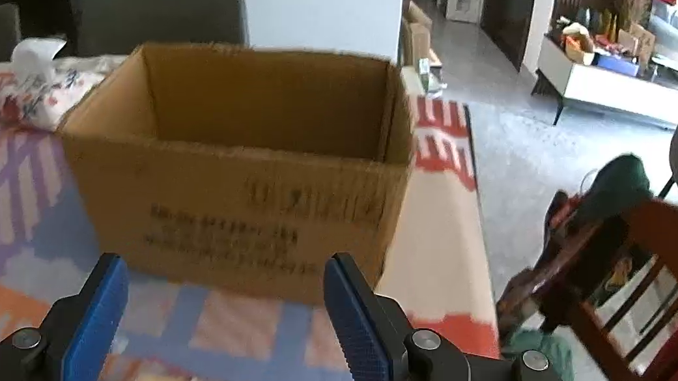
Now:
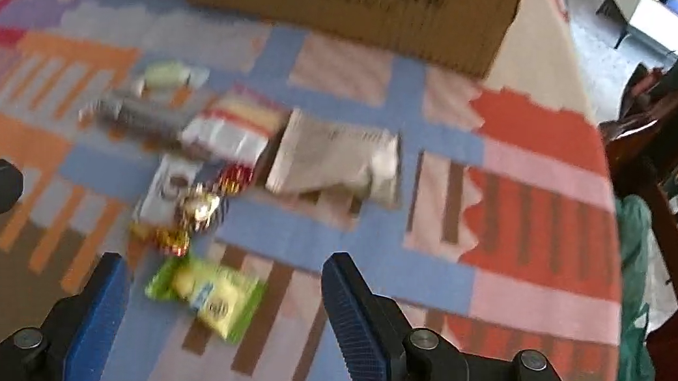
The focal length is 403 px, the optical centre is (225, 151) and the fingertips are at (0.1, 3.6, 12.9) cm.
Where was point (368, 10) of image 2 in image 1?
[255, 277]
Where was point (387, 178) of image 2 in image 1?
out of view
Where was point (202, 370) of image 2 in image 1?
out of view
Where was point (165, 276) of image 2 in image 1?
out of view
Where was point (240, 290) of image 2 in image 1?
out of view
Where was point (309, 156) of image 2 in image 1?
out of view
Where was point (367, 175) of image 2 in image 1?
out of view
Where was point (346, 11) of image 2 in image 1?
[238, 276]
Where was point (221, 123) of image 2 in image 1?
out of view
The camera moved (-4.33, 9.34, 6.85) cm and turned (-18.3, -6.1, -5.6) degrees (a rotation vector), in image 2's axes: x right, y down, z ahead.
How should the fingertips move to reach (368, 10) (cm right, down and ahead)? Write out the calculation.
Same point in image 1: (255, 277)
Lens distortion: too large to triangulate
Depth ≈ 23.7 cm
Right of the camera ≈ 9.2 cm
Down from the camera ≈ -9.1 cm
Offset = (right, down, depth) − fingertips = (9.2, -9.1, 23.7) − (0.1, 3.6, 12.9) = (9.1, -12.7, 10.8) cm
Would the fingertips close on that exact spot? no
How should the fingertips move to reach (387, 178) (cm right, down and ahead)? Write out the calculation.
Same point in image 1: out of view, so can't triangulate
Depth ≈ 17.2 cm
Right of the camera ≈ 7.4 cm
Down from the camera ≈ 1.2 cm
Offset = (right, down, depth) − fingertips = (7.4, 1.2, 17.2) − (0.1, 3.6, 12.9) = (7.3, -2.4, 4.3) cm
Would the fingertips close on that exact spot? no
